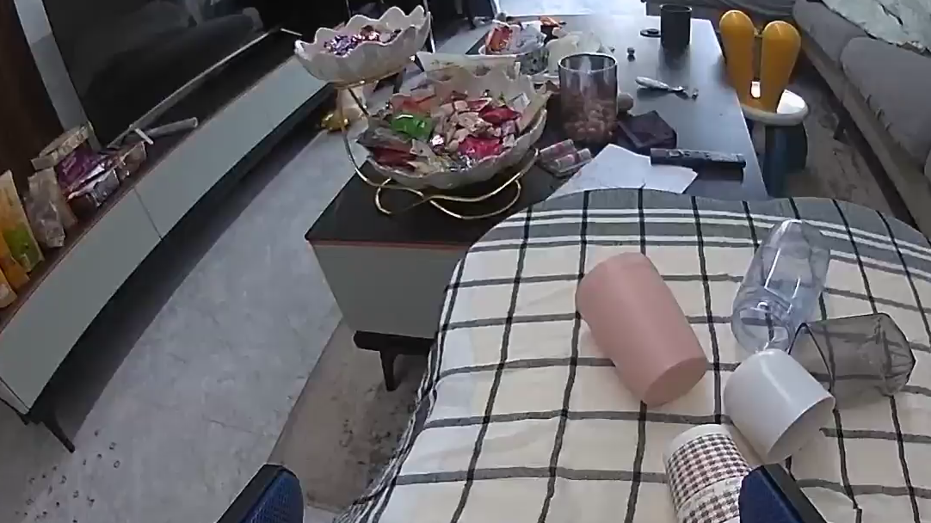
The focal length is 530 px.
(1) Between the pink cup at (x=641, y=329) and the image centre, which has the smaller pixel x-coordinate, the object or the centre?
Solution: the centre
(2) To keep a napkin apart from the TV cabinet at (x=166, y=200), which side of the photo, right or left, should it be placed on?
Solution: right
